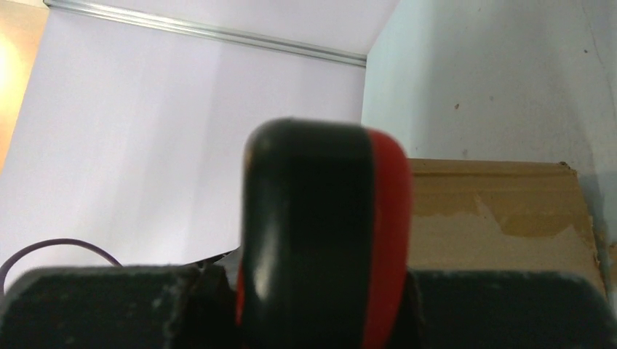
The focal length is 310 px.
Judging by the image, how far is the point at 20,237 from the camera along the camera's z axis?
795 mm

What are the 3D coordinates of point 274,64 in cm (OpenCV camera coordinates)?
(-11.4, -34.3, 96.9)

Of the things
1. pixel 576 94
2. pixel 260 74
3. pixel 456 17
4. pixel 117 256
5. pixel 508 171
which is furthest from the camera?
pixel 260 74

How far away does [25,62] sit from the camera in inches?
43.07

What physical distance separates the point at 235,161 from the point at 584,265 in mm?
813

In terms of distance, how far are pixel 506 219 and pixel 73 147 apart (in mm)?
1015

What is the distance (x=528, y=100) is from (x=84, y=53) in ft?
3.525

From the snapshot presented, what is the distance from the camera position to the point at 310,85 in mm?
976

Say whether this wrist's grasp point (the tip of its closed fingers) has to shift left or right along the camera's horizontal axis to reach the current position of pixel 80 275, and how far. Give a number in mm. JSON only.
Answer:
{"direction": "left", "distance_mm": 26}

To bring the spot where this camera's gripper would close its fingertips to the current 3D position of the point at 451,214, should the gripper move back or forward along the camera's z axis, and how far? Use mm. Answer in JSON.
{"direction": "forward", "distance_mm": 50}

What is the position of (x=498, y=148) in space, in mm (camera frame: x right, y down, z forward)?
(199, -28, 331)

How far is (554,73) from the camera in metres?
0.273

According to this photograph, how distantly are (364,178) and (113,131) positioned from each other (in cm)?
99.9

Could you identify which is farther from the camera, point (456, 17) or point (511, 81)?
point (456, 17)

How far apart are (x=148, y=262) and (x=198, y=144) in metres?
0.348

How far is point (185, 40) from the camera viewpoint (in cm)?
93.5

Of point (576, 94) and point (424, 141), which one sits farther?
point (424, 141)

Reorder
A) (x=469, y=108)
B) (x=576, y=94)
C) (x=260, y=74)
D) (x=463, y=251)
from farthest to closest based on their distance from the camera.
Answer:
(x=260, y=74) → (x=469, y=108) → (x=576, y=94) → (x=463, y=251)

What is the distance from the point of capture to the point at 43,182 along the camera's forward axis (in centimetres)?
82.2

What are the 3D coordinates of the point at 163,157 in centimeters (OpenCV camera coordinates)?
(-41.7, -4.9, 87.9)

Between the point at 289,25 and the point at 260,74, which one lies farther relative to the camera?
the point at 260,74

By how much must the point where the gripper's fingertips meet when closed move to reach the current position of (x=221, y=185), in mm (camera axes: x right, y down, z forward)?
(-254, 13, 740)

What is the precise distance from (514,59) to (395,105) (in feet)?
1.082

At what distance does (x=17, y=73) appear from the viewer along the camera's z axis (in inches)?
42.68

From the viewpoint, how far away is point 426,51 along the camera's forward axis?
1.791 feet

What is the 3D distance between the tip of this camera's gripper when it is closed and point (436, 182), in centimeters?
9.9

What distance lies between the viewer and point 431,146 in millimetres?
476
